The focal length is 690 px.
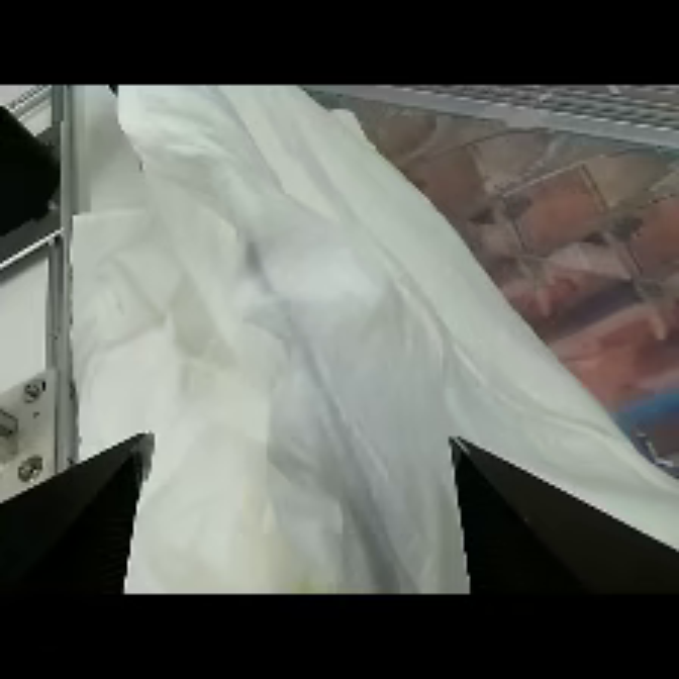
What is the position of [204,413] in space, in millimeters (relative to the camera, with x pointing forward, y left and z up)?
(471, 61, -25)

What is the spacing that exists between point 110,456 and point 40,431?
0.421 meters

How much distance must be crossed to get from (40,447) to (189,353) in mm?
138

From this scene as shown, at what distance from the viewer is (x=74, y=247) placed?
63.6 centimetres

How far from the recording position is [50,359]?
584 millimetres

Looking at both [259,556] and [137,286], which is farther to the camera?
[137,286]

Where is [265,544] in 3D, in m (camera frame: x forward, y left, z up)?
(0.395, 0.017, -0.095)

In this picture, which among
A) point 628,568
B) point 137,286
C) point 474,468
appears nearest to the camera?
point 628,568

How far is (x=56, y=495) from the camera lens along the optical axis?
0.415 feet

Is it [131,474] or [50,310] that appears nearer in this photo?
[131,474]

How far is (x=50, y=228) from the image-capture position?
2.192 ft

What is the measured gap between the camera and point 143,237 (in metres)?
0.604

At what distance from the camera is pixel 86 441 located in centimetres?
51.4

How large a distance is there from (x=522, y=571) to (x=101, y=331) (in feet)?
1.599

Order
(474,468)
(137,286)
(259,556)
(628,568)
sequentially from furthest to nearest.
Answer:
(137,286), (259,556), (474,468), (628,568)

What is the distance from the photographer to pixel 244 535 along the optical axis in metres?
0.408

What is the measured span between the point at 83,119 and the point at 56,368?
0.350 metres

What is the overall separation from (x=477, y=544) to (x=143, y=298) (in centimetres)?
45.5

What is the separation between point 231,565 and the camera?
401 millimetres

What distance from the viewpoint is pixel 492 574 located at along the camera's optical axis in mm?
144

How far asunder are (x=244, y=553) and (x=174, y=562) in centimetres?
5.0

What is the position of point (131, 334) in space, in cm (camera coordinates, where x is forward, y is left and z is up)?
(54.9, 12.8, 3.3)

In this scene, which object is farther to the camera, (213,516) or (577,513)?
(213,516)
